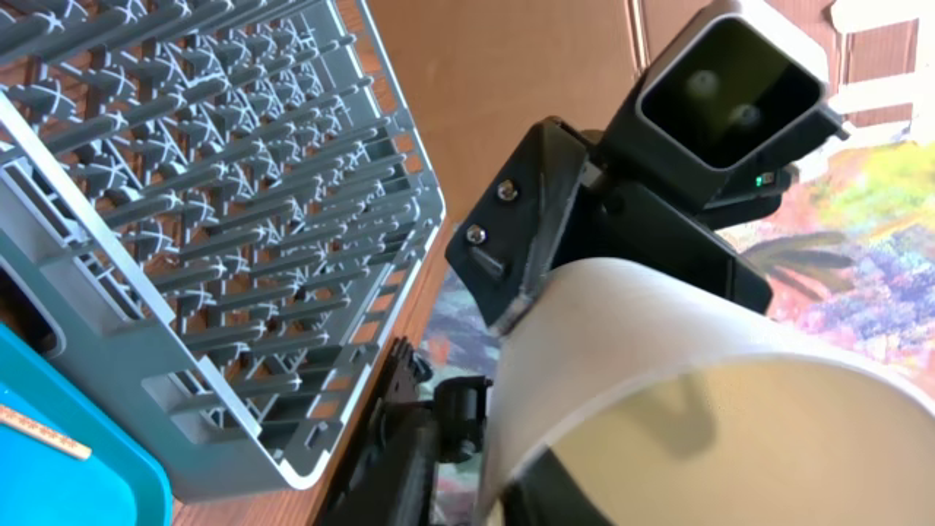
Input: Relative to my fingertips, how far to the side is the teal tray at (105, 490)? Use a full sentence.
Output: The lateral move that lines the hand up with the teal tray at (105, 490) is 23 cm to the left.
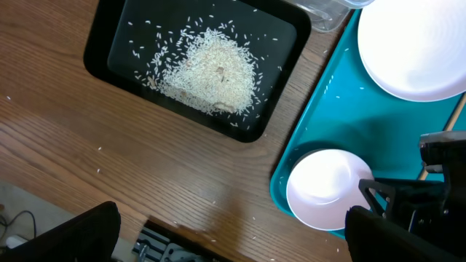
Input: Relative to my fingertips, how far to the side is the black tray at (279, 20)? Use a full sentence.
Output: The lateral move that lines the hand up with the black tray at (279, 20) is 6 cm to the right.
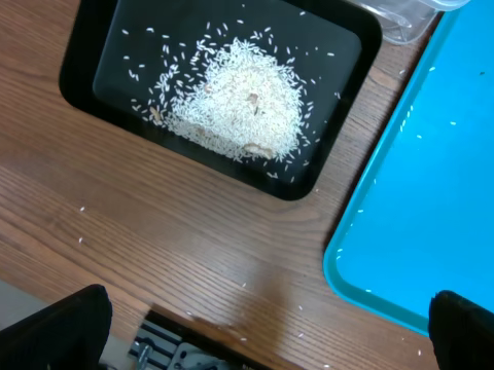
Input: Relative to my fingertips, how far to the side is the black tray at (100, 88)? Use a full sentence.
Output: The lateral move that lines the hand up with the black tray at (100, 88) is 18 cm to the left.
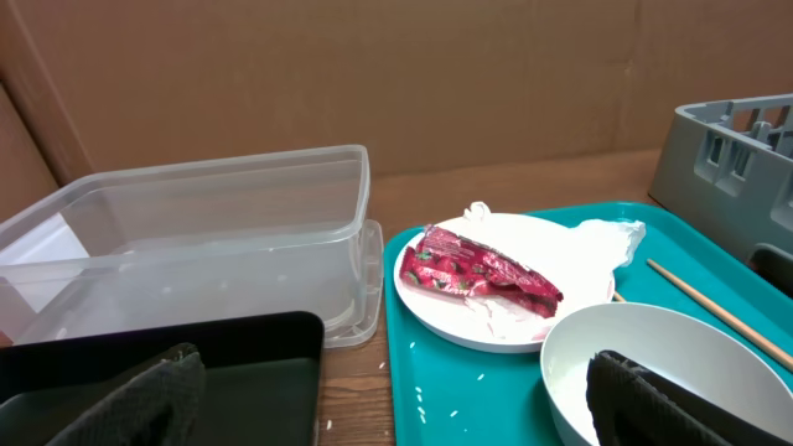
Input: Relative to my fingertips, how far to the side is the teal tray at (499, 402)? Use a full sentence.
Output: The lateral move that lines the hand up with the teal tray at (499, 402) is 7 cm to the right.
